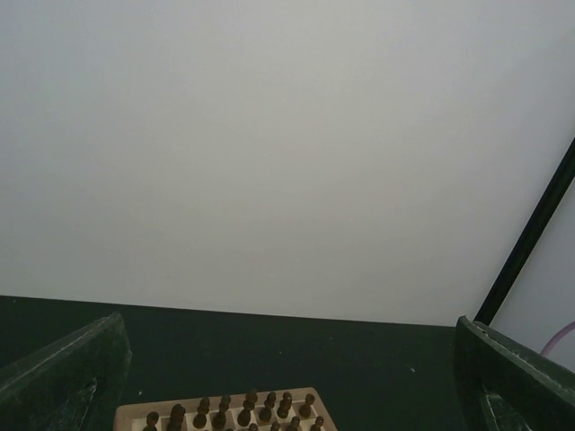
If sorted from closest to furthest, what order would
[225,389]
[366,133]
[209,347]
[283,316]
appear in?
[225,389] < [209,347] < [366,133] < [283,316]

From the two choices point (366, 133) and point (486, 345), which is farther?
point (366, 133)

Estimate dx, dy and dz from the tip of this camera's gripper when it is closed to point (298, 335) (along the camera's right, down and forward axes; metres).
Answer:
(0.020, 0.204, 0.619)

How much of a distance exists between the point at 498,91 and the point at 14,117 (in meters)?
0.860

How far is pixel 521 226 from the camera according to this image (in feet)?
2.915

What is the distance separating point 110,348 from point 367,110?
0.641 m

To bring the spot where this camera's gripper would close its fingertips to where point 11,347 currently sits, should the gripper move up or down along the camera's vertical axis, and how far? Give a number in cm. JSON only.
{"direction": "down", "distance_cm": 15.2}

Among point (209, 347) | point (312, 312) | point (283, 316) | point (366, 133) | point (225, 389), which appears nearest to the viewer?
point (225, 389)

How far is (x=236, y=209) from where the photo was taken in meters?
0.662

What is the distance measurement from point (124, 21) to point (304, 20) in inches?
10.63

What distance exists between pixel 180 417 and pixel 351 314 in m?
0.517

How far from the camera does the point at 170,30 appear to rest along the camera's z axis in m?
0.519

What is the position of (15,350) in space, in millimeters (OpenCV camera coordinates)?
(-390, 189, 499)

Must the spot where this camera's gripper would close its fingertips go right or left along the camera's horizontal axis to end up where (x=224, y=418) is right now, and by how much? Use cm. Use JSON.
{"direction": "left", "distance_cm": 8.3}

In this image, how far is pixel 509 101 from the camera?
0.727m

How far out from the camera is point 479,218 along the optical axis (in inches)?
32.96

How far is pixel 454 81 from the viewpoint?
67.5 cm

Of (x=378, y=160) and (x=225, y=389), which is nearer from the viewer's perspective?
(x=225, y=389)

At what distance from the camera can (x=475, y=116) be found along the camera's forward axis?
0.720 meters

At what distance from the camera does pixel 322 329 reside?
75.5 cm

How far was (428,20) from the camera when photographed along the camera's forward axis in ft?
2.016

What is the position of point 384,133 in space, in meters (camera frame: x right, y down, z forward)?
(0.185, -0.165, 0.680)

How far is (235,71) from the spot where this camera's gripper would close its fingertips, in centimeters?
54.9

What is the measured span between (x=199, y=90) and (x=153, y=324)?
0.413 m

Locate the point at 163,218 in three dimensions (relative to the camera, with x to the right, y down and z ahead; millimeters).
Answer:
(-224, 0, 632)

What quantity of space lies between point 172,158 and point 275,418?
1.420 feet

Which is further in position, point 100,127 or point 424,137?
point 424,137
